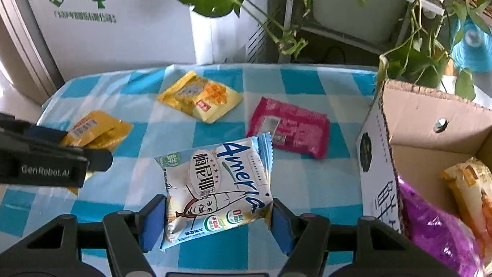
wondering how long the pink packet at pixel <300, 130> is
~8.9 cm
Of the two, the yellow waffle packet at pixel <206, 99> and the cardboard box at pixel <398, 140>, which one is farther back?
the yellow waffle packet
